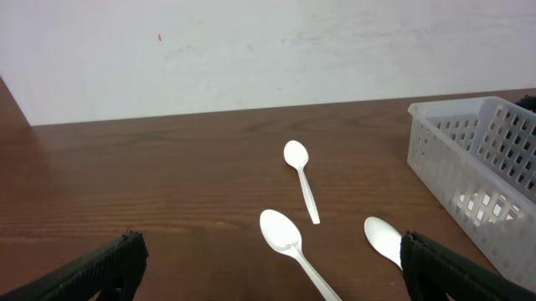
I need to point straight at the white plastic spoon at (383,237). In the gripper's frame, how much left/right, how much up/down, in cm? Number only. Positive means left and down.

(-12.2, 13.7)

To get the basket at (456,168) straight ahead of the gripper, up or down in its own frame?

down

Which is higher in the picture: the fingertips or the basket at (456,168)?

The basket at (456,168)

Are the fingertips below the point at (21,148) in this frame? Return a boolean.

True

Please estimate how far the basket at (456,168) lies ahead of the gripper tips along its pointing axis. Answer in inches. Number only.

7.1

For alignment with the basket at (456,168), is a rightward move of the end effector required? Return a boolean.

True

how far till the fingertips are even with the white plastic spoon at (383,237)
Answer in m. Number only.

0.147

